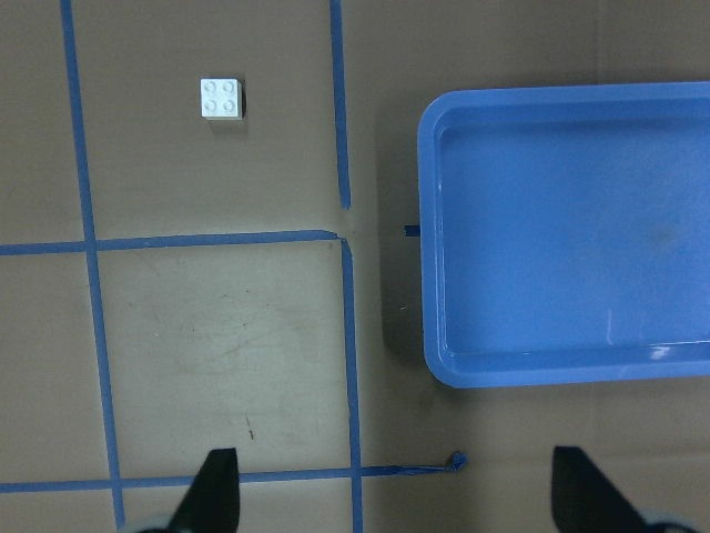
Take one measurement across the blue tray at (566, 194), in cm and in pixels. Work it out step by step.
Physical span ≈ 26.3 cm
Edge pixels: (563, 87), (571, 381)
Apparent span = √((571 − 563)² + (381 − 87)²) = 294 px
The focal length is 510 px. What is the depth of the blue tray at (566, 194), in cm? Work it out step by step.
Distance from the camera = focal length × physical span / apparent span = 510 × 26.3 / 294 = 45.6 cm
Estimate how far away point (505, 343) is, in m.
0.502
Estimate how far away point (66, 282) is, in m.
0.489
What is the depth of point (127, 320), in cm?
49.4
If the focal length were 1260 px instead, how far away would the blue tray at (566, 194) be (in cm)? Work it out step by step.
Distance from the camera = focal length × physical span / apparent span = 1260 × 26.3 / 294 = 112.7 cm
